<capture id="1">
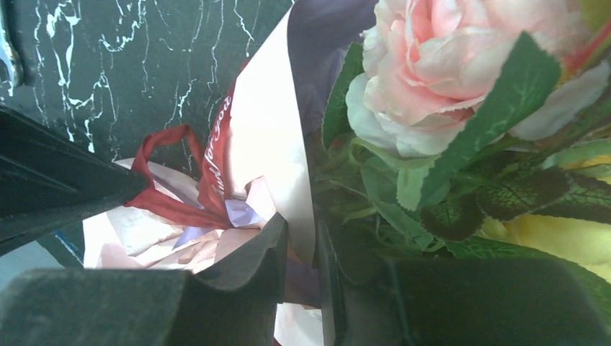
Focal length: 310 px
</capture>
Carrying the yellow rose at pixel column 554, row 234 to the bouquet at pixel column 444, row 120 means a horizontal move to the left in the frame.
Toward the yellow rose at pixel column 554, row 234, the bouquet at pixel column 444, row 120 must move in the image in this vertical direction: down.
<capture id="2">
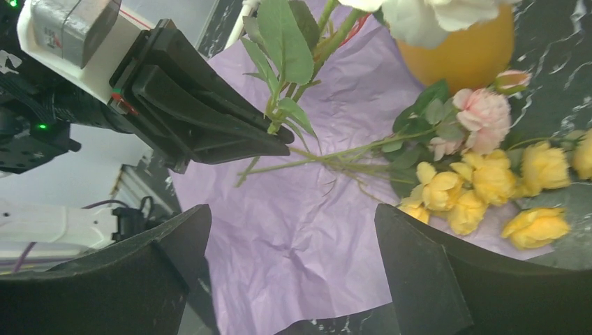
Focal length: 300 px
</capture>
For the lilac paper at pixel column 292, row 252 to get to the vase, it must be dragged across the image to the right.
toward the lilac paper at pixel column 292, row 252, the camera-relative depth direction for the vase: farther
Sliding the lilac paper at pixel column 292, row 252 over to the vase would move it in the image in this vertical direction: up.
